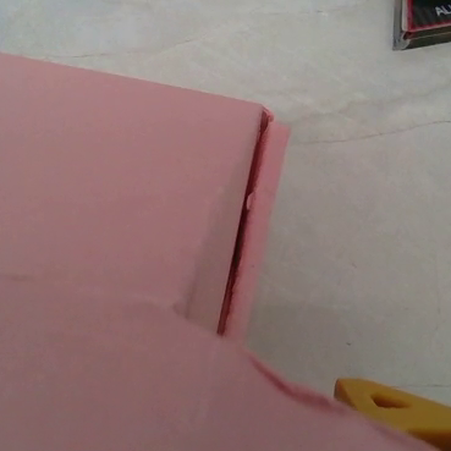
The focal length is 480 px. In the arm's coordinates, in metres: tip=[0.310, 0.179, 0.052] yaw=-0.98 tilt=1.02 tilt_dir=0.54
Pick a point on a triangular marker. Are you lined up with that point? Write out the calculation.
Triangular marker: pixel (441, 7)
Where the gripper would land if lowered straight down: (228, 439)
Offset right in the image ~ 0.097 m
Offset up in the image ~ 0.178 m
Image right, in the arm's axes = (cos(yaw), sin(yaw)) = (cos(-0.98), sin(-0.98)) = (0.557, -0.830)
Image up, in the arm's axes = (-sin(yaw), cos(yaw)) = (0.830, 0.557)
Move = offset right * image right + offset up * image up = 0.097 * (0.557, -0.830) + 0.178 * (0.830, 0.557) = (0.202, 0.019) m
Target = tip + move = (0.310, 0.179) + (0.202, 0.019) = (0.512, 0.198) m
Length of the move = sqrt(0.202**2 + 0.019**2) = 0.203 m
Lined up (within 0.02 m)? 0.203 >= 0.02, so no
